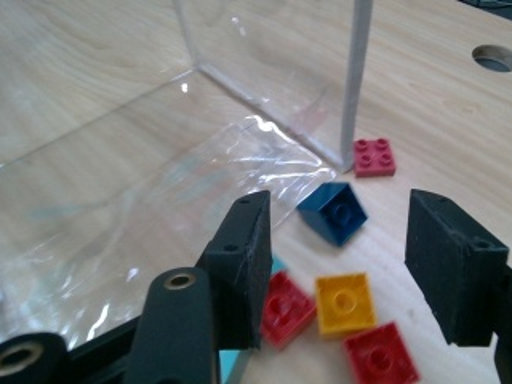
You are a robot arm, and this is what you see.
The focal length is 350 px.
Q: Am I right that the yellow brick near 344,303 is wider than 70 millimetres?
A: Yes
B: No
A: B
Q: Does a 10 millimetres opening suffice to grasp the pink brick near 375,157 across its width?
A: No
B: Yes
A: A
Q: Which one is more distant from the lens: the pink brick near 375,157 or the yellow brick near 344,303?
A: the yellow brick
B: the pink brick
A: B
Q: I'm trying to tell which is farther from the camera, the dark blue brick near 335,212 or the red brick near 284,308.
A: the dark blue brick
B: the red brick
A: A
